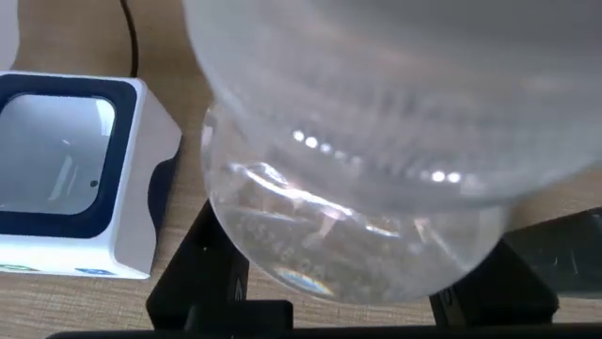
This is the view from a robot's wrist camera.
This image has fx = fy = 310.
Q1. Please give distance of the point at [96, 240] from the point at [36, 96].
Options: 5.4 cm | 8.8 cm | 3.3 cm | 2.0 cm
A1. 8.8 cm

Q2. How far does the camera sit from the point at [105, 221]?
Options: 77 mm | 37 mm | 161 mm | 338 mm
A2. 161 mm

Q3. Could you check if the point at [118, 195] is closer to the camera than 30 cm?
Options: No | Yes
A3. Yes

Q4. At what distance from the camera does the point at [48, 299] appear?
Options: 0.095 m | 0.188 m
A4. 0.188 m

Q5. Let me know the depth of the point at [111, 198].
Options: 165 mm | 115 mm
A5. 165 mm

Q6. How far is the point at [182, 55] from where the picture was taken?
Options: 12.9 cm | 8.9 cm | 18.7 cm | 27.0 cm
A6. 27.0 cm

